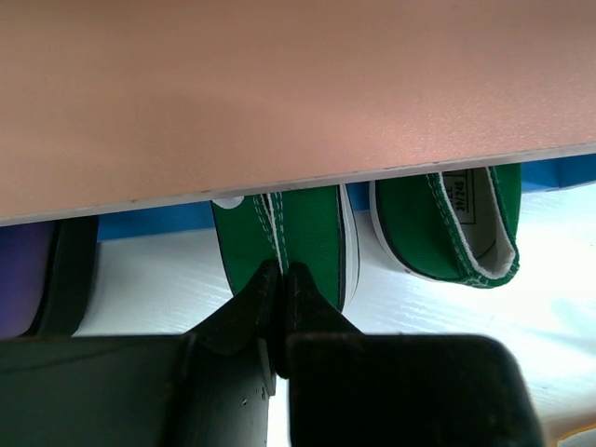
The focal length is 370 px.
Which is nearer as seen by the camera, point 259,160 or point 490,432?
point 490,432

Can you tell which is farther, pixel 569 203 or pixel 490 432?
pixel 569 203

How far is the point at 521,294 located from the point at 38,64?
0.234 meters

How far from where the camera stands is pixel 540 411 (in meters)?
0.201

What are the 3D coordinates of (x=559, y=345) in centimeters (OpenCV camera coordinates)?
(14.5, 6.5, 20.2)

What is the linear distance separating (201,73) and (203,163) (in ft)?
0.064

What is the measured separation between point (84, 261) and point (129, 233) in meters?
0.030

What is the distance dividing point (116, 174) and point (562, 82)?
94 millimetres

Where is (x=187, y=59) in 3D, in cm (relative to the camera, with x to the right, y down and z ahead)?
(-2.5, -3.7, 7.8)

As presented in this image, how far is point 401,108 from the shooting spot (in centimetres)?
7.4

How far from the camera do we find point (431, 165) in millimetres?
74

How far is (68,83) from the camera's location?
0.081 meters

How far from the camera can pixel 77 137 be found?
0.080 meters

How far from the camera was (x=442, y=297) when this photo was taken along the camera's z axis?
20.9 cm

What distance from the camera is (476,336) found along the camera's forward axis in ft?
0.115

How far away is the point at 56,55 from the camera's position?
0.082 m
